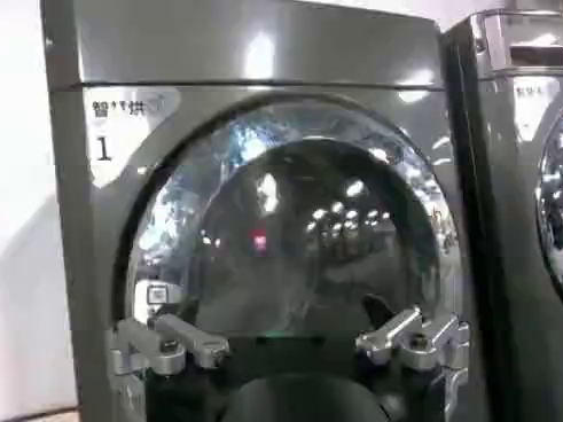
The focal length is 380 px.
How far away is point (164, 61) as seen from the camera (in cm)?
50.8

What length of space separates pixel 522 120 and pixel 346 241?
426mm

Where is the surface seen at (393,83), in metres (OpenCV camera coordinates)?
(0.185, -0.212, 0.635)

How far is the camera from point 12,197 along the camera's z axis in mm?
1130

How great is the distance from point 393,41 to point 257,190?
34.6 centimetres

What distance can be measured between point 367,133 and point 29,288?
3.663ft

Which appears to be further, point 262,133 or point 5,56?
point 5,56

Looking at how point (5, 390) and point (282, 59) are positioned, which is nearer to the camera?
point (282, 59)

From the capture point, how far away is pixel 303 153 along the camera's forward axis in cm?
59.1

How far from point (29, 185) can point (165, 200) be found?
90.0 centimetres

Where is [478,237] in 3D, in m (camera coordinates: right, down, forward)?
(0.369, 0.051, 0.721)

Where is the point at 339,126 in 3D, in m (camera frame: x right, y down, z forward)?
(0.090, -0.131, 0.595)

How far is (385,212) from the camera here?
637mm

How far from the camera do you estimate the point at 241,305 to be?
565 mm

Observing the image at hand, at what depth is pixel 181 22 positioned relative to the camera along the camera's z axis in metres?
0.52

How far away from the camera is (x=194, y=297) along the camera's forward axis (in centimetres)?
53.4

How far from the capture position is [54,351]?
3.740 feet

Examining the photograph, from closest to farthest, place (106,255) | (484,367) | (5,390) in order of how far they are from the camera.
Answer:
(106,255)
(484,367)
(5,390)

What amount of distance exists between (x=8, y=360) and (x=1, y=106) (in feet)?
2.55

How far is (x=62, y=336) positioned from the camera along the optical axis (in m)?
1.15

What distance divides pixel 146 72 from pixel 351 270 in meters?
0.42

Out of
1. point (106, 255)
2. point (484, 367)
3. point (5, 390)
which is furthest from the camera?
point (5, 390)

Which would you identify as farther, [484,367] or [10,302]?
[10,302]
